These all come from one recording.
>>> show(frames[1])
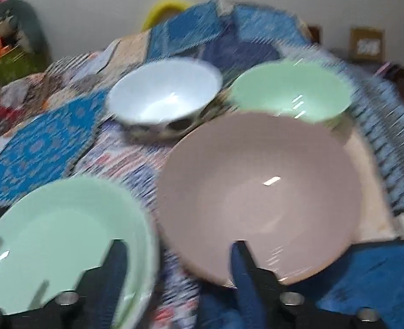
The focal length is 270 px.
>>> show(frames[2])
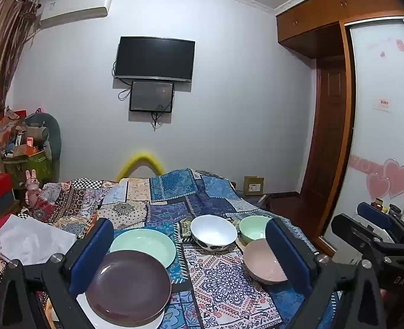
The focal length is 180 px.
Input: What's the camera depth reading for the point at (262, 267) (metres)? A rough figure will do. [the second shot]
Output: 0.42
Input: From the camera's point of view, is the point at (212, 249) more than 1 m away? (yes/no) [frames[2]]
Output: no
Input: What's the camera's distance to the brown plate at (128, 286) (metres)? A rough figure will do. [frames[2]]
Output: 0.31
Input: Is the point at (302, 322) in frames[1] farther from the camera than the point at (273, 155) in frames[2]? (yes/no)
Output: no
